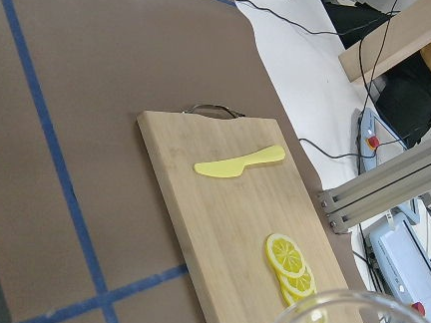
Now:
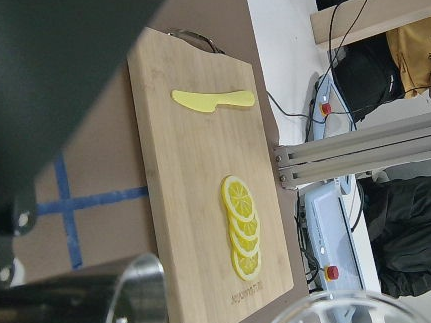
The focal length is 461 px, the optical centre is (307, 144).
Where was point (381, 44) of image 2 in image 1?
[419, 64]
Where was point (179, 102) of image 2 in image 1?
[203, 173]
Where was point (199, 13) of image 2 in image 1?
[213, 85]
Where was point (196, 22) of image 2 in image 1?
[211, 94]
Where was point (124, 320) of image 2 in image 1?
out of view
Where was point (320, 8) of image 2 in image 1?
[347, 47]
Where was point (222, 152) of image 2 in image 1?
[259, 211]
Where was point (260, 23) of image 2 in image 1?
[287, 77]
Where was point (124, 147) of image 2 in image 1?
[156, 229]
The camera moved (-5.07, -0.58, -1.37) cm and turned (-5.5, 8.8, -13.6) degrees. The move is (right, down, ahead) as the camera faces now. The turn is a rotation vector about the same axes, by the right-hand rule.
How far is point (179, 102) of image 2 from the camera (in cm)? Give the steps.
Match in image 1: (203, 173)
Lens distortion: small
With the camera's turn undone = (203, 173) rotated by (5.5, -8.8, 13.6) degrees = (127, 94)
Disparity in x = 127 − 179 = -52 px
Pixels from centre = 127 − 307 = -180 px
Depth = (focal length × move right − pixels from centre × move ahead) ÷ disparity = (461 × (-5.07) − (-180) × (-1.37)) ÷ (-52) = (-2337.27 − 246.6) ÷ (-52) = -2583.87 ÷ (-52) = 49.7 cm
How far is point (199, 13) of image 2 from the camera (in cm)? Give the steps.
Match in image 1: (213, 85)
Lens distortion: small
With the camera's turn undone = (213, 85) rotated by (5.5, -8.8, 13.6) degrees = (158, 5)
Disparity in x = 158 − 199 = -41 px
Pixels from centre = 158 − 307 = -149 px
Depth = (focal length × move right − pixels from centre × move ahead) ÷ disparity = (461 × (-5.07) − (-149) × (-1.37)) ÷ (-41) = (-2337.27 − 204.13) ÷ (-41) = -2541.4 ÷ (-41) = 62.0 cm
